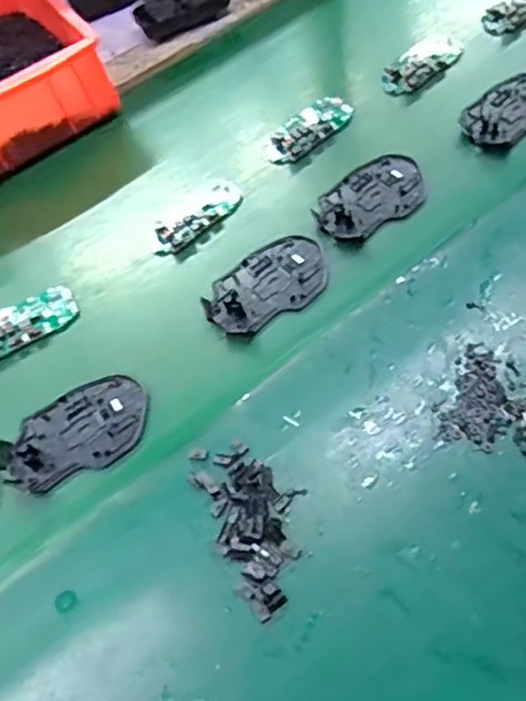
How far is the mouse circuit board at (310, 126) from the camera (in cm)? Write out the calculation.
Edge pixels: (269, 160), (348, 103)
True size ≈ 9.9 cm
Apparent size = √((348 - 269)² + (160 - 103)²) = 97 px
Focal length ≈ 630 px
Distance from the camera = focal length × true size / apparent size = 630 × 9.9 / 97 = 64.3 cm
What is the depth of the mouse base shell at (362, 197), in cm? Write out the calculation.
Edge pixels: (318, 226), (421, 171)
True size ≈ 10.8 cm
Apparent size = √((421 - 318)² + (226 - 171)²) = 117 px
Distance from the camera = focal length × true size / apparent size = 630 × 10.8 / 117 = 58.2 cm
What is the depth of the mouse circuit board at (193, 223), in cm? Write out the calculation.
Edge pixels: (154, 253), (240, 188)
True size ≈ 10.1 cm
Apparent size = √((240 - 154)² + (253 - 188)²) = 108 px
Distance from the camera = focal length × true size / apparent size = 630 × 10.1 / 108 = 58.9 cm
